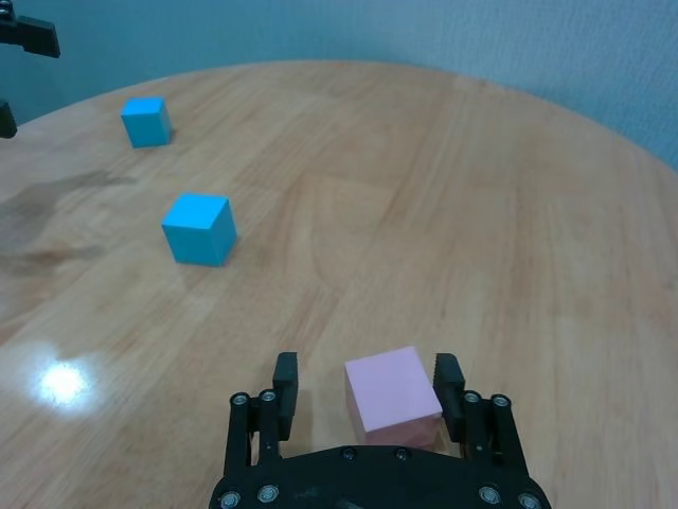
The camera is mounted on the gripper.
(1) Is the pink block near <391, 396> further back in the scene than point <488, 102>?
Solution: no
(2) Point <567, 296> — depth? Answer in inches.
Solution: 9.1 in
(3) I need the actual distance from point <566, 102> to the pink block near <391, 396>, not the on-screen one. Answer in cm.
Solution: 39.3 cm
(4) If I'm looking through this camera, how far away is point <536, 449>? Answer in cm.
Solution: 17.2 cm
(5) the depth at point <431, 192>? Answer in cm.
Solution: 30.4 cm
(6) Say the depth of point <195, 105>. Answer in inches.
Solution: 16.4 in
